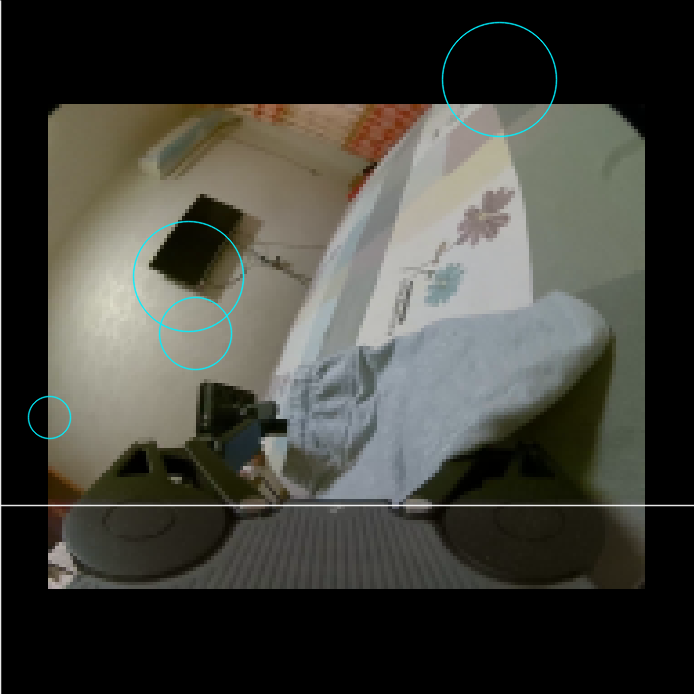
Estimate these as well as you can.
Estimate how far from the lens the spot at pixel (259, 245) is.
1.92 m, roughly.
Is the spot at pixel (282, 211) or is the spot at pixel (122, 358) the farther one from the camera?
That's the spot at pixel (282, 211).
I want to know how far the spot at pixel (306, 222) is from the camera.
The spot at pixel (306, 222) sits about 2.09 m away.
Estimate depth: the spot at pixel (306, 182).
Somewhere near 2.15 m.
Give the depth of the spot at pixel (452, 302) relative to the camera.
I'd say 0.29 m.
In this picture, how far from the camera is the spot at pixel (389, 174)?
Maybe 0.87 m.
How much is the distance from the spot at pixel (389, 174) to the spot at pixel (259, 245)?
I'd say 1.32 m.
